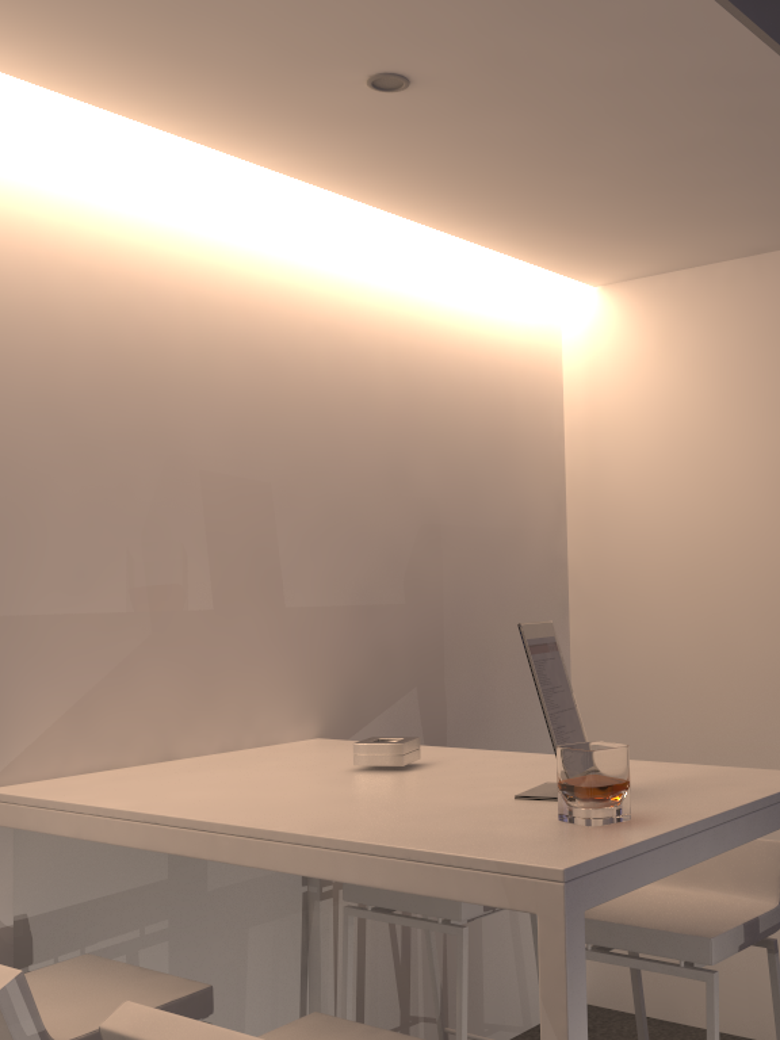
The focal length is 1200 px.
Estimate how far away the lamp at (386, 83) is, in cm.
262.2
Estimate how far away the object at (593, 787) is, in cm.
205.3
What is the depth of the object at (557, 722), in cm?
234.4
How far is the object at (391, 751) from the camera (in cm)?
275.4
